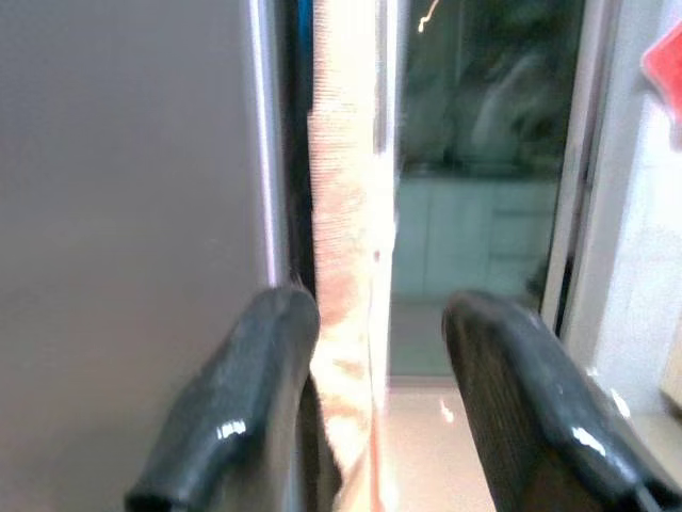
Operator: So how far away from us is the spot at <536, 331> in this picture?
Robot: 7.1 centimeters, roughly.
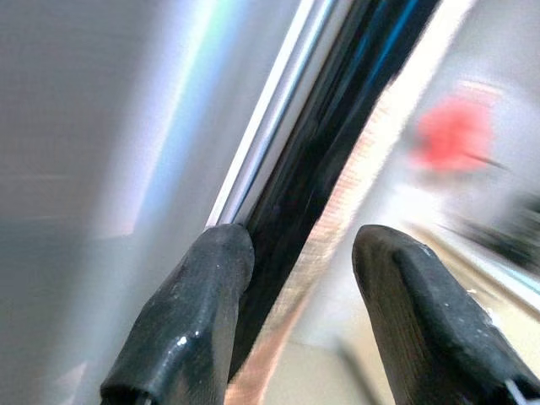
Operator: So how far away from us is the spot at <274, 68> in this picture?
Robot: 10.2 centimeters, roughly.
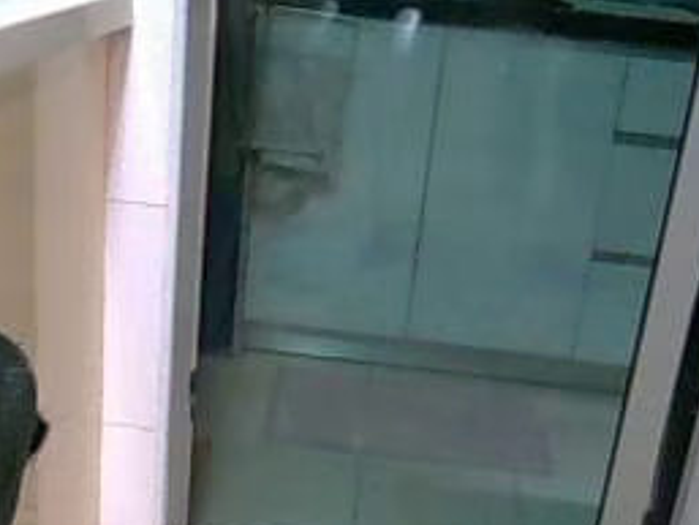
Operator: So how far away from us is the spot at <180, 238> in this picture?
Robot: 114.3 centimeters, roughly.
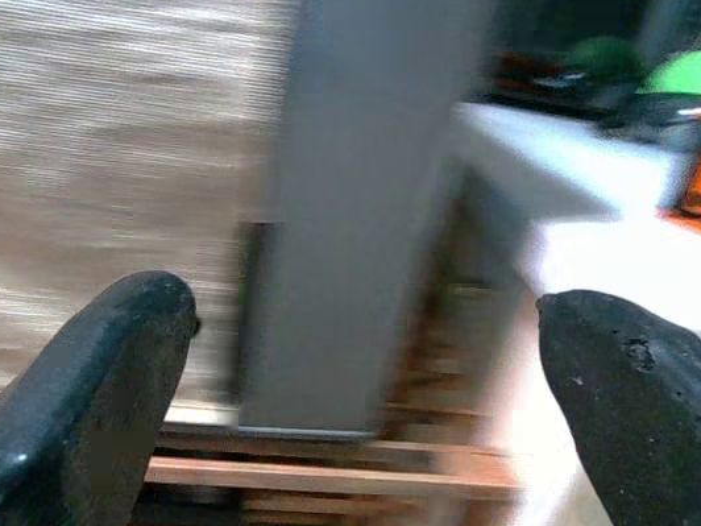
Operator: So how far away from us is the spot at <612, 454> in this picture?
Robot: 8.1 centimeters, roughly.
